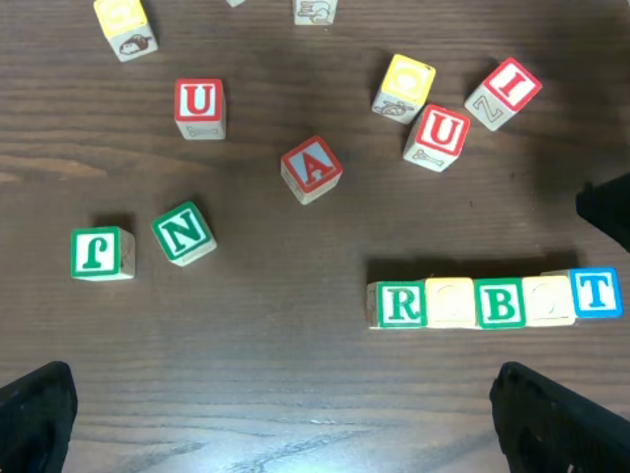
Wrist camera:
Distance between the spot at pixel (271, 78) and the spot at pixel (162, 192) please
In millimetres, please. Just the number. 115
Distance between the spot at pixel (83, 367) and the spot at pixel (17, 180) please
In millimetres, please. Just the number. 138
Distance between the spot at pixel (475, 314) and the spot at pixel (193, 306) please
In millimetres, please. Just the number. 178
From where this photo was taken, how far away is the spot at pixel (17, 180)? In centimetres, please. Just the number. 28.1
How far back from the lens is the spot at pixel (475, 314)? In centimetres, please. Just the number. 26.7
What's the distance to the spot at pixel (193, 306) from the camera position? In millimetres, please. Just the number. 279
